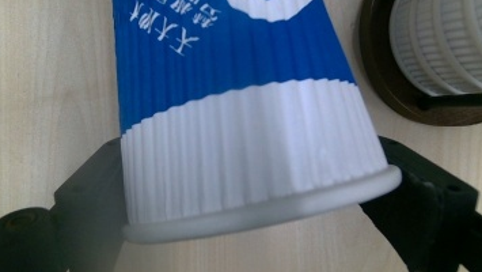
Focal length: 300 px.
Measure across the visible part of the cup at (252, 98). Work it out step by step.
Real span ≈ 5.0 cm
Edge pixels: (119, 106), (359, 92)
Apparent span = √((359 - 119)² + (106 - 92)²) = 240 px
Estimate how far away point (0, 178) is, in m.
0.165
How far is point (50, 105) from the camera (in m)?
0.164
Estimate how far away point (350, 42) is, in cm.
17.2
